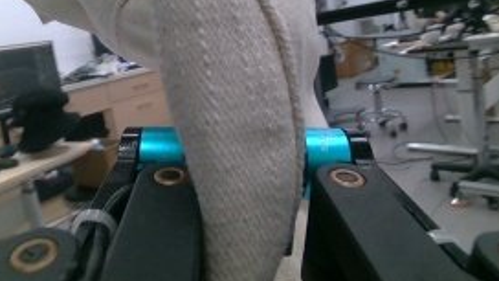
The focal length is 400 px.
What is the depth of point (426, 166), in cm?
239.5
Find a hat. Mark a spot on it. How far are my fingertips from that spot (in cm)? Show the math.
Where the fingertips would meet: pixel (230, 123), depth ≈ 11.4 cm
Hat: pixel (41, 116), depth ≈ 160.2 cm
Ahead = object depth − fingertip depth = 160.2 − 11.4 = 148.8 cm
Right of the fingertips ≈ -63.6 cm
Down from the fingertips ≈ 7.1 cm
Straight-line distance = √(ahead² + right² + down²) = √(148.8² + (-63.6)² + 7.1²) = 162.0 cm
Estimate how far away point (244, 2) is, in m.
0.069
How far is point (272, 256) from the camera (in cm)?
7.2
